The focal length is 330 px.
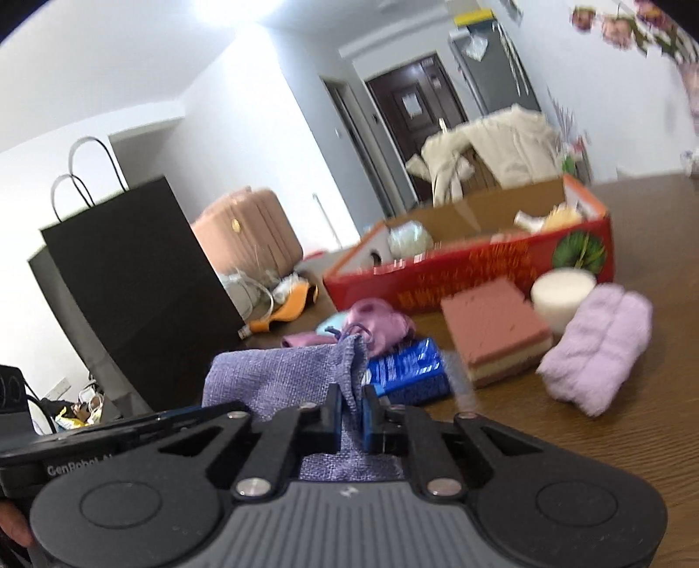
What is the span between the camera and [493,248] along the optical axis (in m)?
0.277

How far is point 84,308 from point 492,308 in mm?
451

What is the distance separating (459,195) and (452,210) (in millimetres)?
668

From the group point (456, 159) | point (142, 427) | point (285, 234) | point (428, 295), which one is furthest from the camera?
point (456, 159)

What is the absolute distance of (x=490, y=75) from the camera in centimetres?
205.6

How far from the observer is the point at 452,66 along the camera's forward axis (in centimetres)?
327.9

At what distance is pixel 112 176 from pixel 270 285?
8.766 feet

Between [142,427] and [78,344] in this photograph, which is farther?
[78,344]

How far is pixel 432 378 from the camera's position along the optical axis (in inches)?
9.02

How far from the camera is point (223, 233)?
69.2 cm

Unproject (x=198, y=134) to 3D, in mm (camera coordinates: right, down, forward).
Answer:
(-1677, -1989, 2874)

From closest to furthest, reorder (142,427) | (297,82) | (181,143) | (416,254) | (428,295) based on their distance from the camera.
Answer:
(142,427) → (428,295) → (416,254) → (297,82) → (181,143)

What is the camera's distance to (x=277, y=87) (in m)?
2.358

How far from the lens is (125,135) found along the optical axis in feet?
7.620

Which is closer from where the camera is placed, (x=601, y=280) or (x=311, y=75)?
(x=601, y=280)

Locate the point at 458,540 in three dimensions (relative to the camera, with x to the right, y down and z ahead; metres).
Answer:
(0.017, 0.036, 0.041)

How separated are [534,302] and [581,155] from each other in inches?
74.76

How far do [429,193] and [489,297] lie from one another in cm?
465.7

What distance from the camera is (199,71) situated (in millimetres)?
2384

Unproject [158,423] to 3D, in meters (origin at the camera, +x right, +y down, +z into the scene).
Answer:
(-0.125, 0.070, 0.175)

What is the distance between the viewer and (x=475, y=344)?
226mm

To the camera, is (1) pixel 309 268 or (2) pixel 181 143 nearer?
(1) pixel 309 268

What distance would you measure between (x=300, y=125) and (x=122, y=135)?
1862 millimetres
